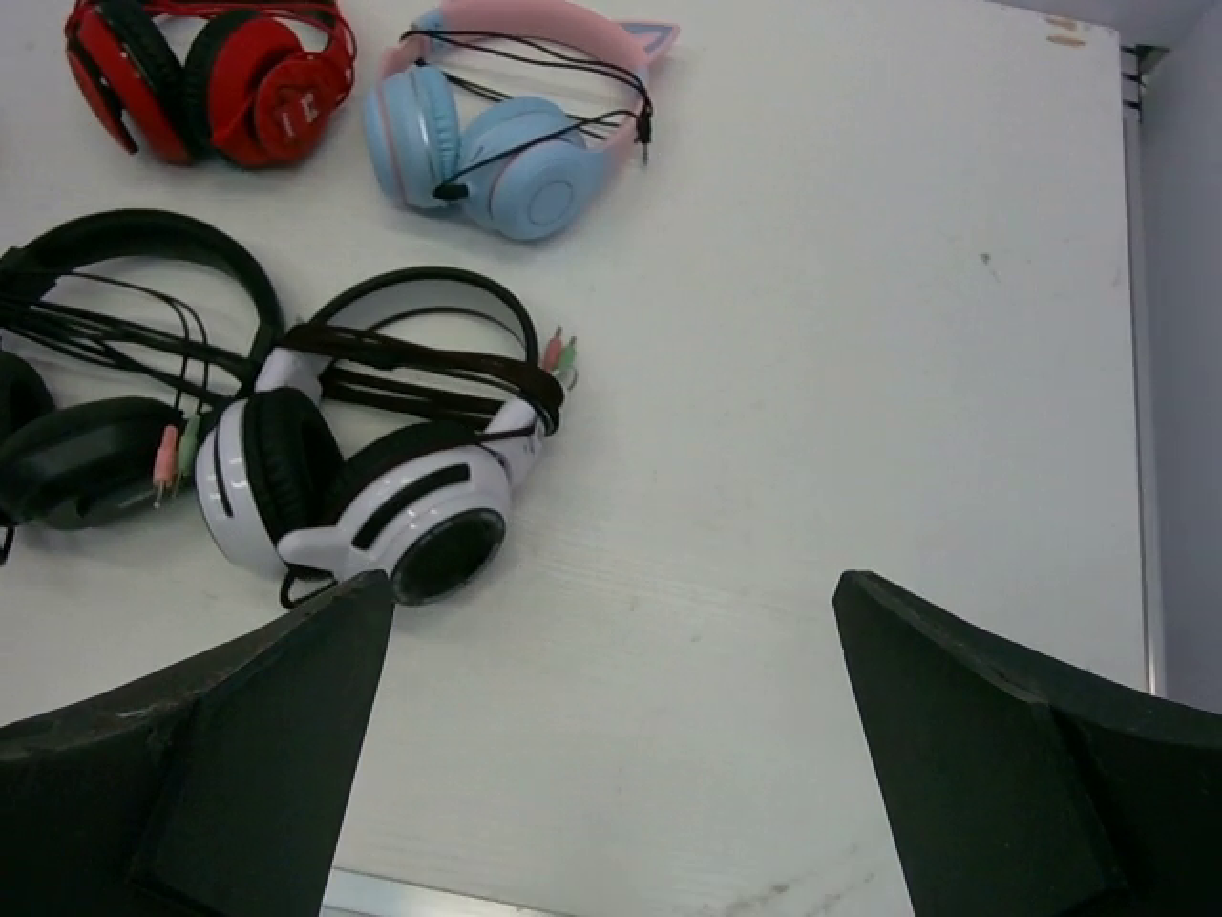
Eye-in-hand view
[request] Before I do anything, I need to know how wide the white-and-black headset seen at (413, 507) is. Give it in centimeters. A rough figure will do. Leave out the unit.
[reply] 20
[request] Which of the two, the black headset seen at (73, 463) or the headphones seen at (252, 96), is further from the camera?
[reply] headphones
